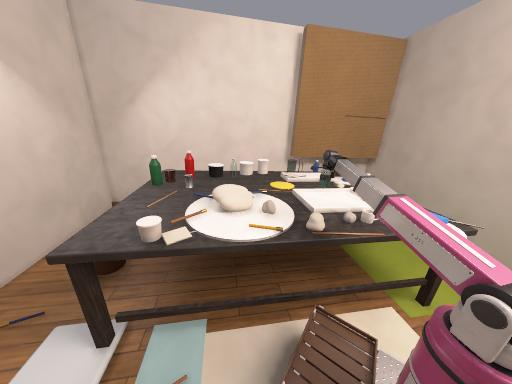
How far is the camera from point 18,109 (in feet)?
5.266

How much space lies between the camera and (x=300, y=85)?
265.5 centimetres

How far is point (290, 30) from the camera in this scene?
2.568 m

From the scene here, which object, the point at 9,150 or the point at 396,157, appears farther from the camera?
the point at 396,157

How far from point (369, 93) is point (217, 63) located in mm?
2358

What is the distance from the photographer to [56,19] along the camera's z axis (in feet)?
6.511

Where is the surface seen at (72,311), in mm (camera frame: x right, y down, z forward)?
(-1327, 864, 1314)

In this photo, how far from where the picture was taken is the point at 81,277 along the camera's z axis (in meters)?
0.892

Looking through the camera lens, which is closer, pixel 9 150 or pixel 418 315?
pixel 418 315

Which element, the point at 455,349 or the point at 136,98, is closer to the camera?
the point at 455,349

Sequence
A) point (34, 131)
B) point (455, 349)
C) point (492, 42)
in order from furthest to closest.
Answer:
point (492, 42), point (34, 131), point (455, 349)

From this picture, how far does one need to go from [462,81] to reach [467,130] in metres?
0.579

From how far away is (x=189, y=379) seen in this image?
98.7 centimetres

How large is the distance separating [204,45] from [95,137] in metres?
1.990

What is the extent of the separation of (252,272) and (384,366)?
1091 mm

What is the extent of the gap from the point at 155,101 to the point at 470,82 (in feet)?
12.667

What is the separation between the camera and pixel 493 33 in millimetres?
1849

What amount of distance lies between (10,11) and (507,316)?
342.4 cm

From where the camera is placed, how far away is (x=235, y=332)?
1.224 meters

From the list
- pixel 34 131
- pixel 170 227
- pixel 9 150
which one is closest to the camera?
pixel 170 227

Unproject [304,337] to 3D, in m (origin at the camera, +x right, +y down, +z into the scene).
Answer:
(0.260, 0.781, 0.975)

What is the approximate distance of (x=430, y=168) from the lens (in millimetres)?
2426

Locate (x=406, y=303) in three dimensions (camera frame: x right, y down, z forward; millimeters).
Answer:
(1245, 922, 1502)
